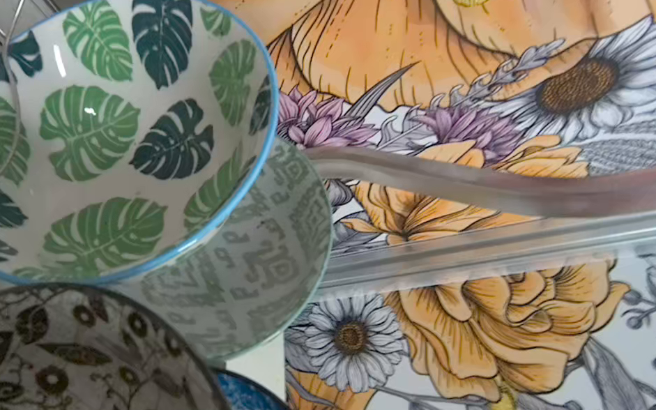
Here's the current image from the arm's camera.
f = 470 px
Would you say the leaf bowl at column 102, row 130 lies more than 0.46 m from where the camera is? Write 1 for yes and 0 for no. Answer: 0
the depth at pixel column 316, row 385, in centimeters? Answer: 59.0 cm
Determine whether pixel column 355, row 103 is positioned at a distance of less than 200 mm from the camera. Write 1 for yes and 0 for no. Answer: 0
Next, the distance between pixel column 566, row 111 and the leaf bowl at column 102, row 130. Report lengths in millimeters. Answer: 383 mm
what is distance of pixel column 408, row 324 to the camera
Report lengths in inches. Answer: 23.6 in
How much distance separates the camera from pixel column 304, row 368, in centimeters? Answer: 60.4 cm
